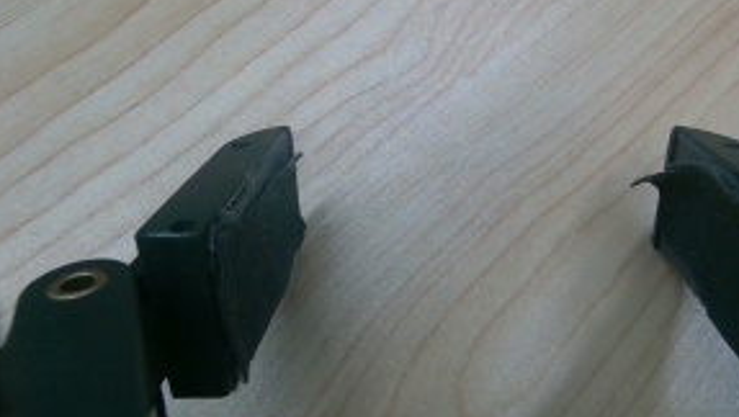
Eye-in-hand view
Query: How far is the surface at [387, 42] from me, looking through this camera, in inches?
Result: roughly 4.9 inches
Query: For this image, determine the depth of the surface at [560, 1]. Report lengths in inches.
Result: roughly 4.9 inches
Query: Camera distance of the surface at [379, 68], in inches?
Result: roughly 4.8 inches
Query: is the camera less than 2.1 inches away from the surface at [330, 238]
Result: no
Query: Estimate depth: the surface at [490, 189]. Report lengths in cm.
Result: roughly 10.8 centimeters
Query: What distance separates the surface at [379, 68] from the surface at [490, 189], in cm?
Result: roughly 3.7 centimeters
